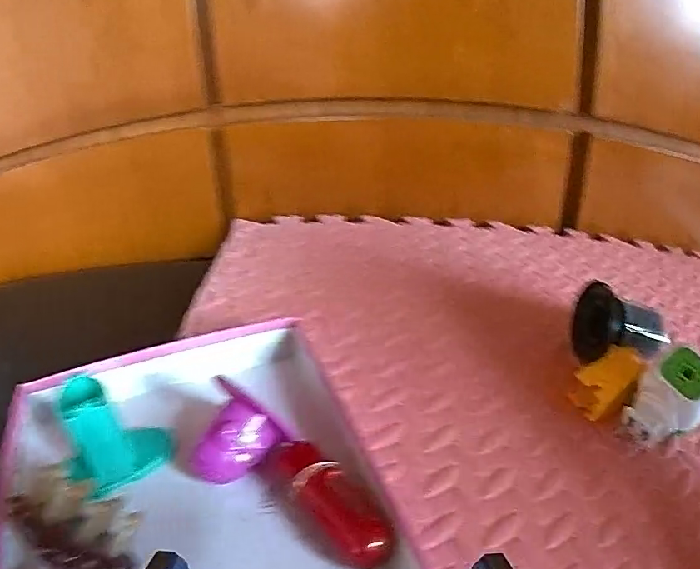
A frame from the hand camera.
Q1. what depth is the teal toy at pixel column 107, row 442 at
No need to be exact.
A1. about 23 cm

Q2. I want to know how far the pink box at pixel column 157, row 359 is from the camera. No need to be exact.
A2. about 30 cm

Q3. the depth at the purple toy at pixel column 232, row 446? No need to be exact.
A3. about 23 cm

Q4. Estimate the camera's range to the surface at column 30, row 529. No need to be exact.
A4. about 15 cm

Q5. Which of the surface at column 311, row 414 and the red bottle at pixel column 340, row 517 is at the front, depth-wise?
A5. the red bottle at pixel column 340, row 517

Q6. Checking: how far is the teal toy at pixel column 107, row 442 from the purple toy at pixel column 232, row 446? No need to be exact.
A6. about 6 cm

